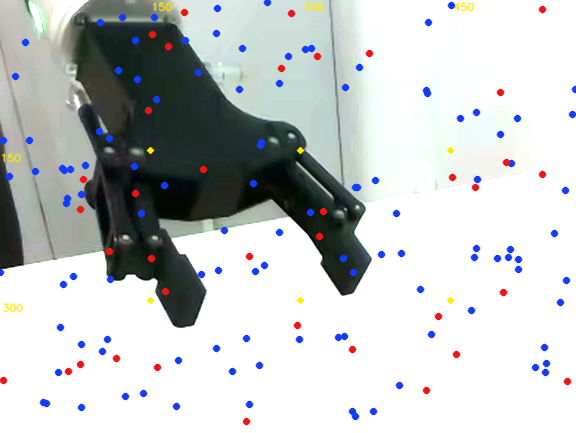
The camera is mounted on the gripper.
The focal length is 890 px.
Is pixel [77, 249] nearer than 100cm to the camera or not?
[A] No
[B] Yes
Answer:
[A]
